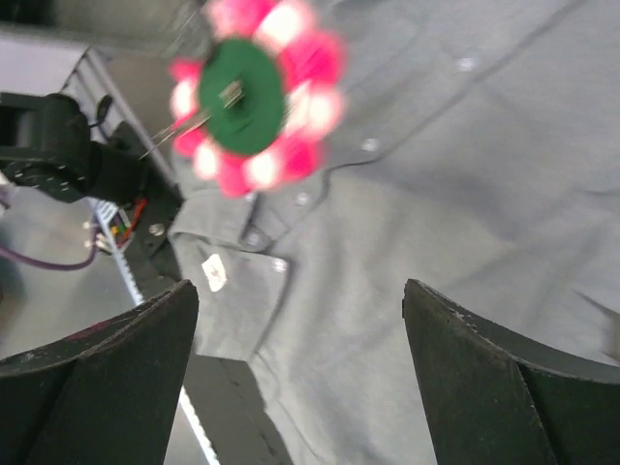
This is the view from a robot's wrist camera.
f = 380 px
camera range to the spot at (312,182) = 32.9 centimetres
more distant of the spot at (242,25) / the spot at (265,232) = the spot at (265,232)
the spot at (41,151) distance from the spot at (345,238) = 27.8 centimetres
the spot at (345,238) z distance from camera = 30.7 centimetres
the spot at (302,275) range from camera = 31.9 centimetres
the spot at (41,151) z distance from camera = 33.2 centimetres
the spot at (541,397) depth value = 6.4 centimetres
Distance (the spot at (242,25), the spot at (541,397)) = 13.0 centimetres
